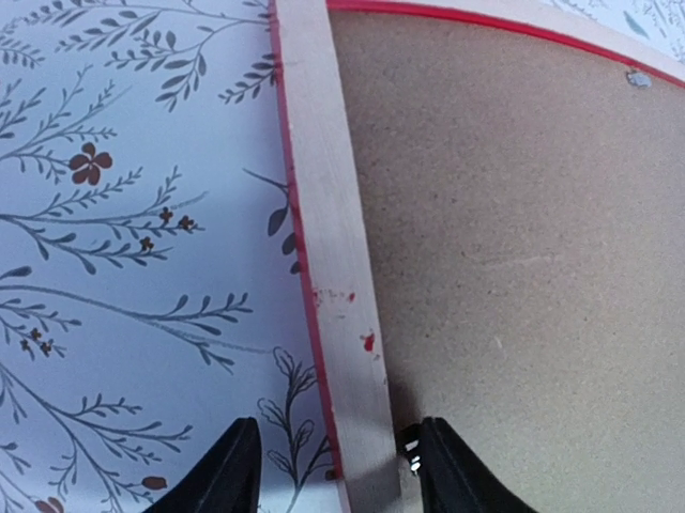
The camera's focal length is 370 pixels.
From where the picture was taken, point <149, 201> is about 9.7 cm away.
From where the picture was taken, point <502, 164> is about 12.0 cm away.
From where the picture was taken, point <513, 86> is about 12.4 cm away.
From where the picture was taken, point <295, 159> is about 10.0 cm away.
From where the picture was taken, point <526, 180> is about 12.2 cm away.
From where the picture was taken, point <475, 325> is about 11.3 cm away.
